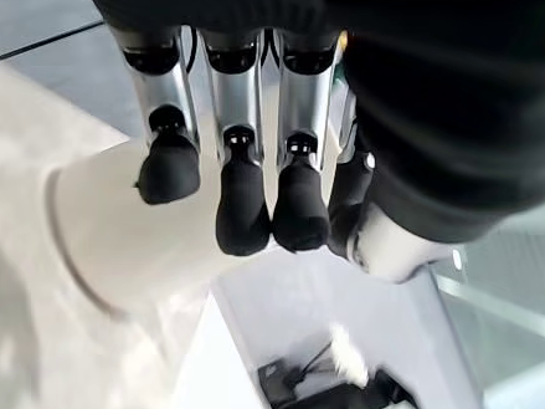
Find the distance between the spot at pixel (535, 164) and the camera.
About 6.1 centimetres
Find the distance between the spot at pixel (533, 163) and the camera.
About 6.0 centimetres
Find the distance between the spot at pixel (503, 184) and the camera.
About 6.5 centimetres
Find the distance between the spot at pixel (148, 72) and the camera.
About 12.0 centimetres
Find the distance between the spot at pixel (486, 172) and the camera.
About 6.5 centimetres
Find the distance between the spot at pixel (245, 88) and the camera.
About 13.5 centimetres
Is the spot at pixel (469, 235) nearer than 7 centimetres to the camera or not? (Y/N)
N
